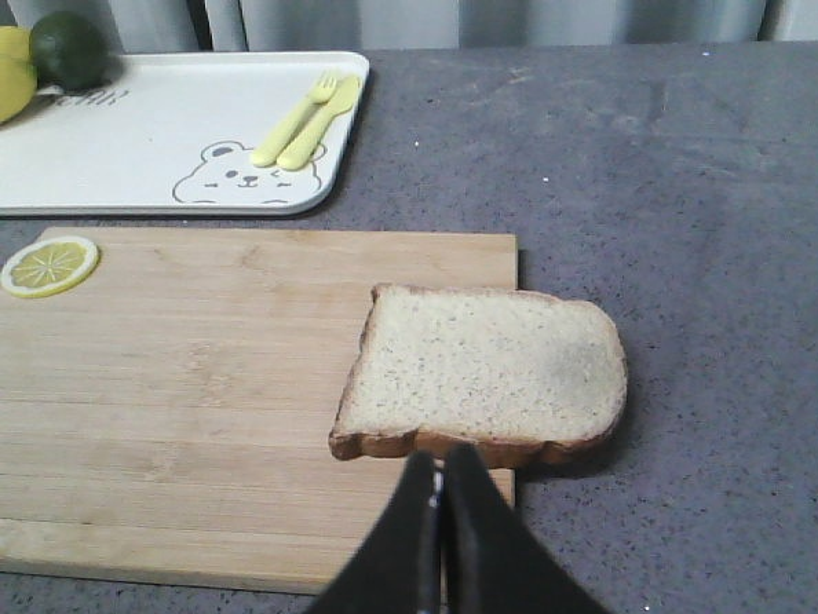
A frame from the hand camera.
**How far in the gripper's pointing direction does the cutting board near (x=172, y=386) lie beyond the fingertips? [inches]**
9.1 in

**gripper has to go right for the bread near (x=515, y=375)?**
Yes

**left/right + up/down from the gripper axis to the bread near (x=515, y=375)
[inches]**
1.4 in right, 3.0 in down

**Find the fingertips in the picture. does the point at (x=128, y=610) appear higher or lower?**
Lower

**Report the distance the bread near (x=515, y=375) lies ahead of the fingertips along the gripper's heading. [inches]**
8.2 in

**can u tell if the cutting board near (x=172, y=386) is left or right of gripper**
Left

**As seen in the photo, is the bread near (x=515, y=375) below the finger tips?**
No

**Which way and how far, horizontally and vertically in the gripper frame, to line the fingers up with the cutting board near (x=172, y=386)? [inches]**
5.8 in left, 3.7 in down

